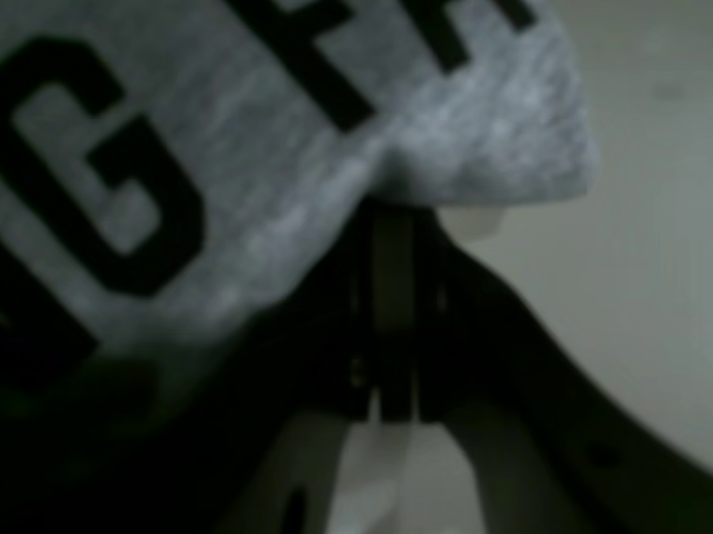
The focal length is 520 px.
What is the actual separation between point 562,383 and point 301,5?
75 millimetres

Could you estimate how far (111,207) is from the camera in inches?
3.58

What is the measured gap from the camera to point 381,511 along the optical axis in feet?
0.364

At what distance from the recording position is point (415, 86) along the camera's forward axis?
0.290 ft

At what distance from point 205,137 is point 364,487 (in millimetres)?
78

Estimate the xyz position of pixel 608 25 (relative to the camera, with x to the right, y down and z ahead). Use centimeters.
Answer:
(5.3, -5.1, 10.5)

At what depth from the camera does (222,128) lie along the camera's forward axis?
9.0 centimetres

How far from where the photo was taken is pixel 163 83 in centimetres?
9.1

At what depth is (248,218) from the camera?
0.090m

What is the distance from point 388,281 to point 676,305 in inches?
2.43

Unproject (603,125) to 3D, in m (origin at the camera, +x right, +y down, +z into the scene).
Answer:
(0.052, -0.030, 0.105)

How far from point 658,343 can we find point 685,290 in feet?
0.040

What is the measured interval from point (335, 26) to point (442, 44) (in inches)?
0.73

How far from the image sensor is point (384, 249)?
0.093 metres

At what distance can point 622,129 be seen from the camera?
0.342 feet

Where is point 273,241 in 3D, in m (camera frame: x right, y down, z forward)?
(-0.014, -0.004, 0.091)

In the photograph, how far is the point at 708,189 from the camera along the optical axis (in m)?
0.102

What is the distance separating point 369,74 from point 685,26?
0.232 ft
